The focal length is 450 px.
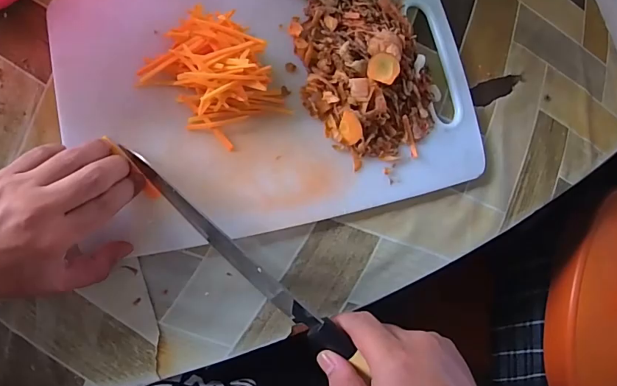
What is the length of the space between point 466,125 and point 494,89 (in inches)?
2.48

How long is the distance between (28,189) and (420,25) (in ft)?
1.113

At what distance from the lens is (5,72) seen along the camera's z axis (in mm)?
266

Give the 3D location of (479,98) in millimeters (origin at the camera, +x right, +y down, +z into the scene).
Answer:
(162, -78, 392)

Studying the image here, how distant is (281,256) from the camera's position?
1.075 ft

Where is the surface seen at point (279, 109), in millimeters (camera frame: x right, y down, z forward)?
(-20, -60, 324)

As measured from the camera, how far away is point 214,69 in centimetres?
28.3

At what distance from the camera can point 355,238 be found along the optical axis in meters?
0.346

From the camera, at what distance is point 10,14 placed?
0.268 m

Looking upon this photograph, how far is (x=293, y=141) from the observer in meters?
0.326

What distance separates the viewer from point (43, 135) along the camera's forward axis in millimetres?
278

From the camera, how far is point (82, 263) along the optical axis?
0.259m

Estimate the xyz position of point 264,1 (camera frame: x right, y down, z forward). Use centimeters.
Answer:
(-2.8, -14.5, 32.5)

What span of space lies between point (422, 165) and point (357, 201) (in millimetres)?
64

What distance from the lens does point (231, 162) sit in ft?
1.023
